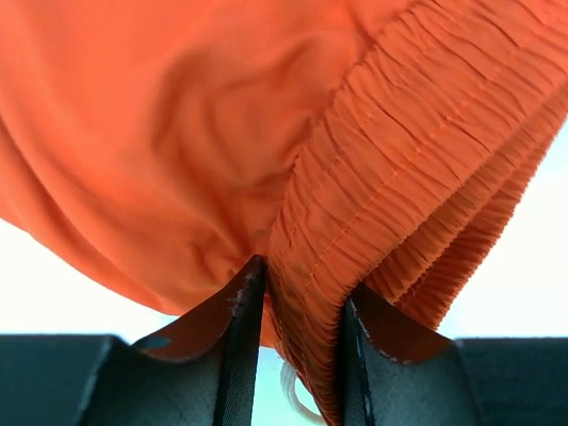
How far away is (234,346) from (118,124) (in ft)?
0.31

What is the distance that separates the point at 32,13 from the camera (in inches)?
5.90

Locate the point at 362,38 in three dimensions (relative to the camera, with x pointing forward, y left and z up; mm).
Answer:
(124, -24, 53)

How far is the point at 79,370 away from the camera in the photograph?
0.110 ft

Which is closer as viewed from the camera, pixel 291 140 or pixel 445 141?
pixel 445 141

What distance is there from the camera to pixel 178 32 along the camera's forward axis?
139 millimetres

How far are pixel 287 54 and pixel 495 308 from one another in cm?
12.5

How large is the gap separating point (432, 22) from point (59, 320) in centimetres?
20.2

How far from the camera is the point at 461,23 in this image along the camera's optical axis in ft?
0.34

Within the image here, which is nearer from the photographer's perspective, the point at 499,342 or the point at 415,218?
the point at 499,342

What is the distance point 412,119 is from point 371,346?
6.1 cm

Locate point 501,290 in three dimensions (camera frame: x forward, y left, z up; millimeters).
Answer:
(158, -87, -31)

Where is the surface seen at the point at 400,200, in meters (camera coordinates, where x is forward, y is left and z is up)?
(0.102, -0.030, 0.003)

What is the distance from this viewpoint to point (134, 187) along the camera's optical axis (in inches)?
5.83

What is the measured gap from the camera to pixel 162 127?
0.471 ft

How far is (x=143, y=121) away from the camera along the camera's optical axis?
14.2 cm

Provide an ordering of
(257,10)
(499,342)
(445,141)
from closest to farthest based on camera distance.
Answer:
1. (499,342)
2. (445,141)
3. (257,10)

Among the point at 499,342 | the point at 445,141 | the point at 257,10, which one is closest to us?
the point at 499,342

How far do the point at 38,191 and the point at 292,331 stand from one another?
118mm

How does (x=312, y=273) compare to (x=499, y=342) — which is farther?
(x=312, y=273)

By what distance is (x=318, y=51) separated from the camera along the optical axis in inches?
5.07

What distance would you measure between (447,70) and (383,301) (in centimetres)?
6.1

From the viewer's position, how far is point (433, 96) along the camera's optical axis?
0.10 meters
